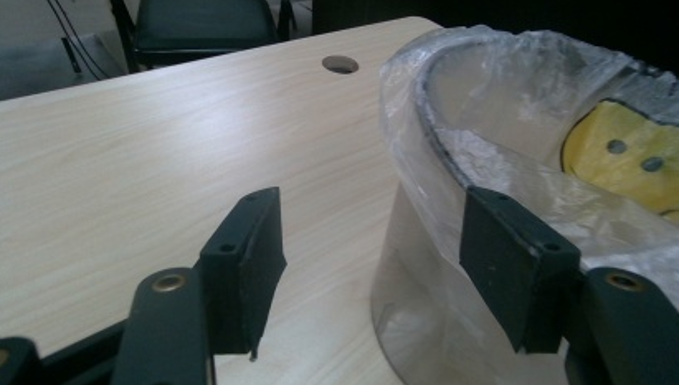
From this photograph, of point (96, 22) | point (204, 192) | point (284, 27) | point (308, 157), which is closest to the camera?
point (204, 192)

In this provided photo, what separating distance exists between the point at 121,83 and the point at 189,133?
117 mm

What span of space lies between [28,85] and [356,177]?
163.8 cm

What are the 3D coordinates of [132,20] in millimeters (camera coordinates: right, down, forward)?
(-615, -512, 1056)

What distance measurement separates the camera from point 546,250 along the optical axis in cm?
6.8

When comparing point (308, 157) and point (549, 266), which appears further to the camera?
point (308, 157)

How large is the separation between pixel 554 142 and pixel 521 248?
0.166 metres

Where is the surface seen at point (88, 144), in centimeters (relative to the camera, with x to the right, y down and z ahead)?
(-22.4, -4.3, 31.7)

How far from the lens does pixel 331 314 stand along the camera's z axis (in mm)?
239

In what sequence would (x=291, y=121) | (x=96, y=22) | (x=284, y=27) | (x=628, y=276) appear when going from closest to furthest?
1. (x=628, y=276)
2. (x=291, y=121)
3. (x=284, y=27)
4. (x=96, y=22)

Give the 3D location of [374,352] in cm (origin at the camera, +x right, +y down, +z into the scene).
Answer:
(2.2, 10.1, 22.5)

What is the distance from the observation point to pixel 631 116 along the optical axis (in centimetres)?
18.6

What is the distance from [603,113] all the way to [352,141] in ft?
0.716

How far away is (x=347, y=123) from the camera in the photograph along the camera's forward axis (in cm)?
38.8

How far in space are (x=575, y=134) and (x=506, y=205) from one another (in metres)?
0.152

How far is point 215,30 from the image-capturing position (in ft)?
3.271

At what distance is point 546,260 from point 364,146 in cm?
30.4

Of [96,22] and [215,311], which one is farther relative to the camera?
[96,22]

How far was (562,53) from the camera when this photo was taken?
19.3 centimetres

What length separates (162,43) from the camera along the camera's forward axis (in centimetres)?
93.0

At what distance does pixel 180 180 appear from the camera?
0.301 meters

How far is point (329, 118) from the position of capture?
390 millimetres
